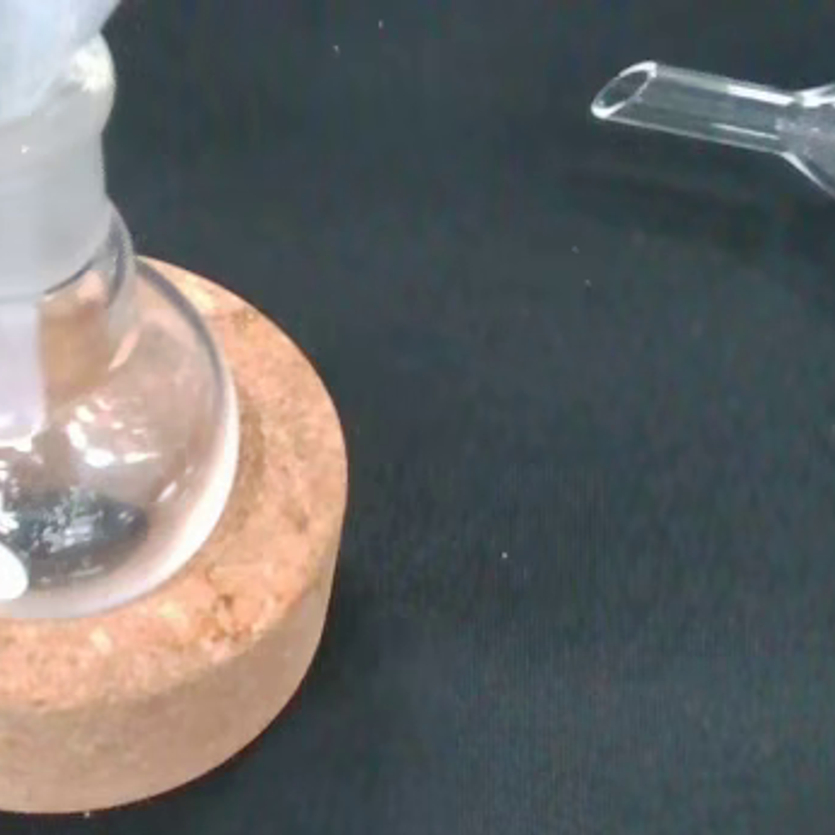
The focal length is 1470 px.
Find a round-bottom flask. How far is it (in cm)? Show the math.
Location: (56, 505)
Endpoints: (25, 299), (63, 615)
Apparent size = √((63 − 25)² + (615 − 299)²) = 318 px
Actual size ≈ 3.9 cm
Distance = focal length × actual size / apparent size = 1470 × 3.9 / 318 = 18.0 cm
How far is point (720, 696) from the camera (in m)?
0.217
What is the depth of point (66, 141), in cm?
14.6
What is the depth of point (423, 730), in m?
0.209
